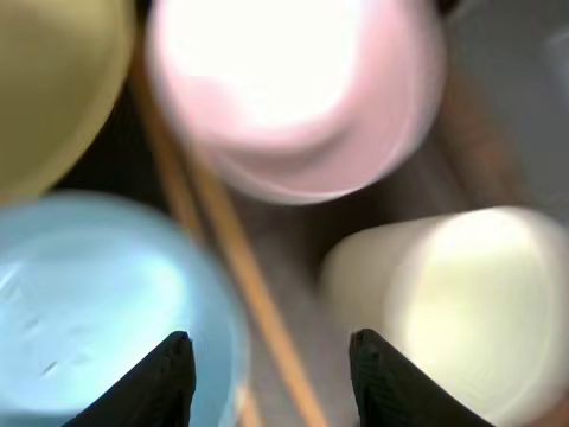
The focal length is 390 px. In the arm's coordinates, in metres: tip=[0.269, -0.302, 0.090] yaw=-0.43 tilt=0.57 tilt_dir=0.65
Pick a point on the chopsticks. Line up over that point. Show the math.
Chopsticks: pixel (242, 286)
Spot straight below the gripper: (209, 290)
Gap right in the picture ≈ 0.017 m
Gap up in the picture ≈ 0.000 m
Picture right, in the arm's axes = (cos(yaw), sin(yaw)) = (cos(-0.43), sin(-0.43)) = (0.909, -0.417)
Picture up, in the arm's axes = (-sin(yaw), cos(yaw)) = (0.417, 0.909)
Move = gap right * picture right + gap up * picture up = 0.017 * (0.909, -0.417) + 0.000 * (0.417, 0.909) = (0.015, -0.007) m
Target = tip + move = (0.269, -0.302) + (0.015, -0.007) = (0.284, -0.309) m
Length of the move = sqrt(0.015^2 + (-0.007)^2) = 0.017 m
Lined up to begin with (within 0.02 m)? 0.017 < 0.02, so yes
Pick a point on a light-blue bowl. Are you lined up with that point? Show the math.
Light-blue bowl: pixel (29, 320)
Spot straight below the gripper: (209, 290)
Gap right in the picture ≈ -0.078 m
Gap up in the picture ≈ -0.010 m
Picture right, in the arm's axes = (cos(yaw), sin(yaw)) = (cos(-0.43), sin(-0.43)) = (0.909, -0.417)
Picture up, in the arm's axes = (-sin(yaw), cos(yaw)) = (0.417, 0.909)
Move = gap right * picture right + gap up * picture up = -0.078 * (0.909, -0.417) + (-0.010) * (0.417, 0.909) = (-0.075, 0.023) m
Target = tip + move = (0.269, -0.302) + (-0.075, 0.023) = (0.194, -0.279) m
Length of the move = sqrt((-0.075)^2 + 0.023^2) = 0.078 m
Lined up (within 0.02 m)? 0.078 >= 0.02, so no
